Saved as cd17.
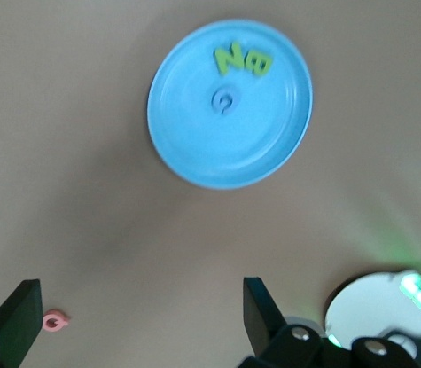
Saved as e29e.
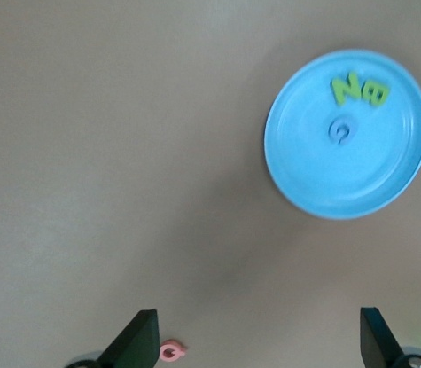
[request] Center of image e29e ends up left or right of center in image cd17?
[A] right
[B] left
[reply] B
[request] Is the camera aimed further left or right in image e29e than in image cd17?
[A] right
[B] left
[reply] B
